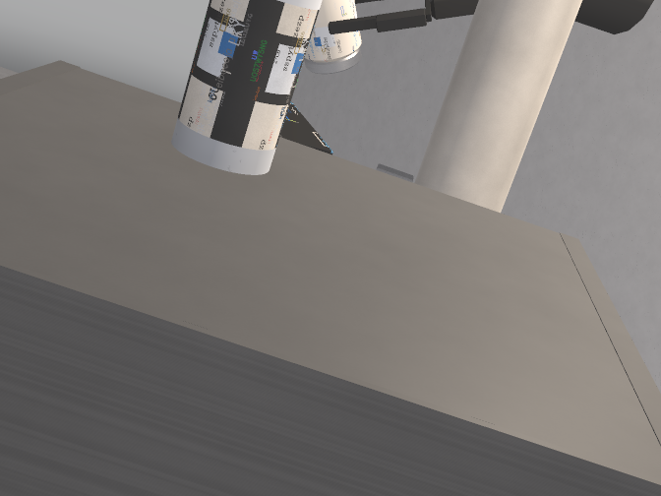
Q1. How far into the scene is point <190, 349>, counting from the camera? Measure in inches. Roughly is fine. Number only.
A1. 13

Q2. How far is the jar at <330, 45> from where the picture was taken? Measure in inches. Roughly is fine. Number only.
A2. 42

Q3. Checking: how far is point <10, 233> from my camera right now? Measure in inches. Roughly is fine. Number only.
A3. 14

